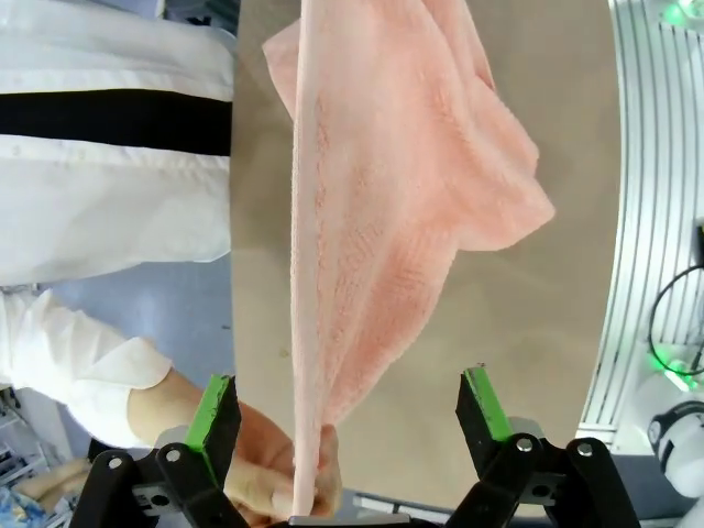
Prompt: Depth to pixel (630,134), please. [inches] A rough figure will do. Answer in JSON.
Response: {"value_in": 21}

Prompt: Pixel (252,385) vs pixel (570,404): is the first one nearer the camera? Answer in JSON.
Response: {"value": false}

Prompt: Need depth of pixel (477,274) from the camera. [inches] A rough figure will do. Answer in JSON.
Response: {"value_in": 21}

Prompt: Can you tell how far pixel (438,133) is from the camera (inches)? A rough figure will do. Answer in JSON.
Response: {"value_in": 14}

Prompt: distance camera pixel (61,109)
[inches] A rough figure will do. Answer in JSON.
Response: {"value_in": 14}

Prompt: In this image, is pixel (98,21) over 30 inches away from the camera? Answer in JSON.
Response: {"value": false}

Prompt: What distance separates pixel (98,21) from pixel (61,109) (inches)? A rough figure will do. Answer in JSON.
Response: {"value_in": 6}

